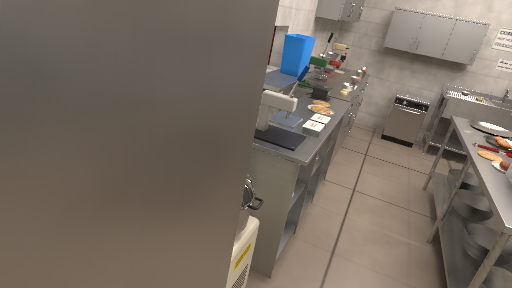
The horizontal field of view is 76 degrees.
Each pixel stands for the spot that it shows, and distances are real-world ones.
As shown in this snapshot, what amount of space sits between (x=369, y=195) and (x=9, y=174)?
3414 mm

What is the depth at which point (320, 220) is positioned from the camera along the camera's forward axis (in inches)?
110.59

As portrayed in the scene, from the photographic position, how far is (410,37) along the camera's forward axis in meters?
4.646

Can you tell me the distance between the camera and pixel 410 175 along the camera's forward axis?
13.106 feet

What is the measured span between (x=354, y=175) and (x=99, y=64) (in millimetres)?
3657

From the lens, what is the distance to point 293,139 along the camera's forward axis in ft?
6.483

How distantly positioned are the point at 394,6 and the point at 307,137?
12.570 ft

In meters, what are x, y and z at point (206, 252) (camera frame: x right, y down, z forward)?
(-0.117, 0.257, 0.774)

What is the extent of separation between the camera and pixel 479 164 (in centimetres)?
218.8

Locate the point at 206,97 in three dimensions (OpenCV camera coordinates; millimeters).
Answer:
(-82, -77, 541)

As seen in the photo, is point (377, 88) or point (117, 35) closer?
point (117, 35)

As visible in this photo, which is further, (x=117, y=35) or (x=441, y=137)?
(x=441, y=137)

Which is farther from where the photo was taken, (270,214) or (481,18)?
(481,18)

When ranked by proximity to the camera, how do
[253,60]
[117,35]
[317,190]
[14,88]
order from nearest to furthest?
[14,88] < [117,35] < [253,60] < [317,190]

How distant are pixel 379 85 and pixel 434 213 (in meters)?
2.611

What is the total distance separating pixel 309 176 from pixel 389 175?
1.949 metres

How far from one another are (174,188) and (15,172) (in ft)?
0.896

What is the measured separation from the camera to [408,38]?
183.45 inches

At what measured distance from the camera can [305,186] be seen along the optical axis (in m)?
2.400

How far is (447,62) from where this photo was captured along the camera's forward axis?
189.15 inches

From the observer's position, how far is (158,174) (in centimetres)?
48.3

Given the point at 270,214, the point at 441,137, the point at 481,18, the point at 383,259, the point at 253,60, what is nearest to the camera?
the point at 253,60

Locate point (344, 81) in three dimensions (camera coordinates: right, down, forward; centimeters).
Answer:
(110.5, -78.0, 407.7)
